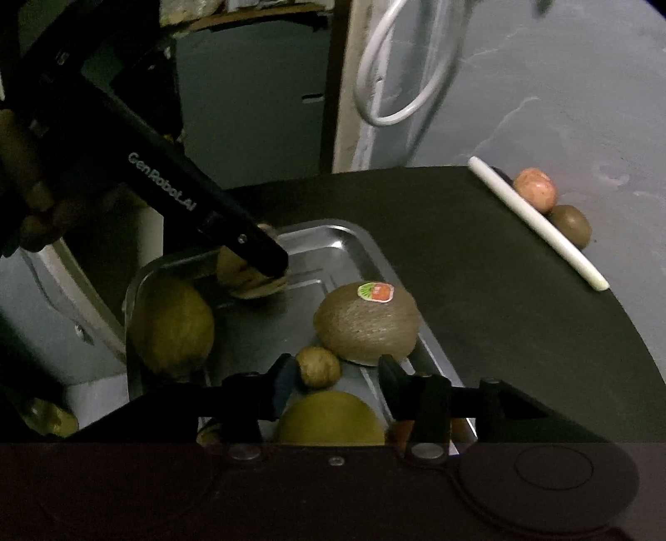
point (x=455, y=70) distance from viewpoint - 43.2 centimeters
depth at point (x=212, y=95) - 70.2 centimeters
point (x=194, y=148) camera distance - 80.4 centimeters
